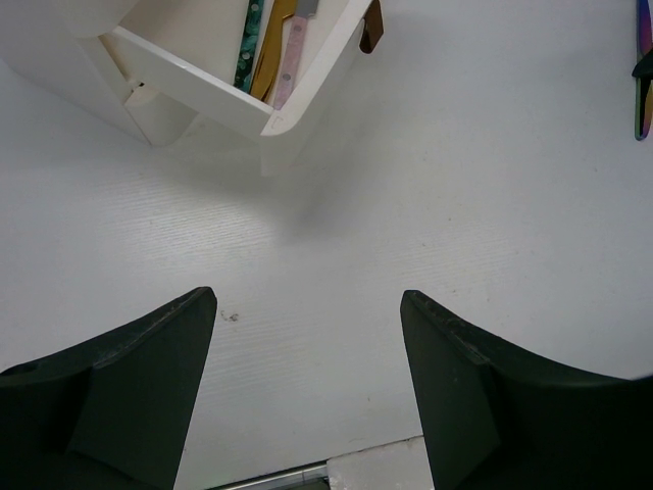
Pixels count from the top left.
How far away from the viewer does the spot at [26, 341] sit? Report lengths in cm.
34.3 cm
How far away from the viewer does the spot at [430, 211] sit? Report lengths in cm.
40.0 cm
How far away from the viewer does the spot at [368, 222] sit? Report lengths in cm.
39.2 cm
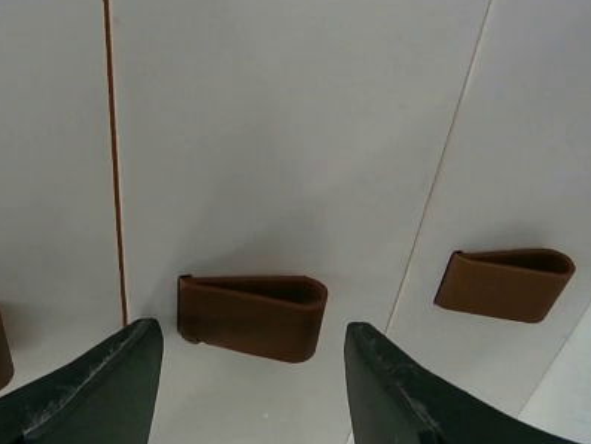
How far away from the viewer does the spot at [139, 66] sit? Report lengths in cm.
10.7 cm
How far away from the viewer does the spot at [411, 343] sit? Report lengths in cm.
17.9 cm
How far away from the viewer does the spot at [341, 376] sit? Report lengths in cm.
17.8 cm
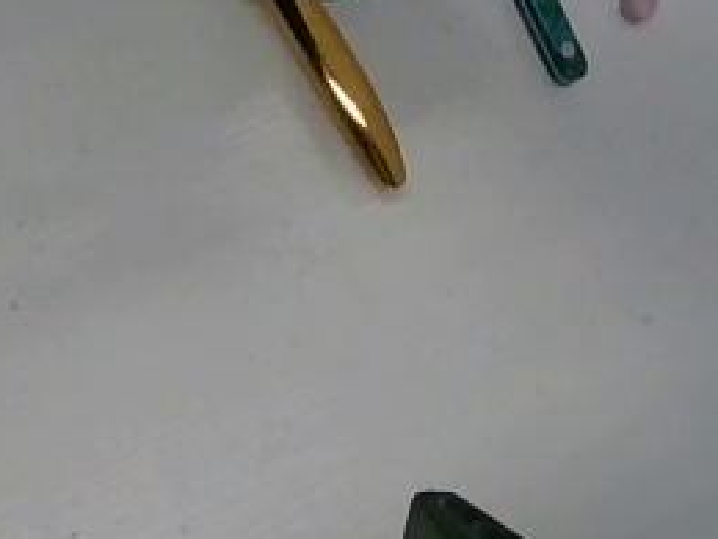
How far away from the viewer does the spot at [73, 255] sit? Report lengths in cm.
33.1 cm
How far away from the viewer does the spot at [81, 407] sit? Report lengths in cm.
32.6 cm
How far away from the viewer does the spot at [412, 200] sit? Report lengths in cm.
38.5 cm
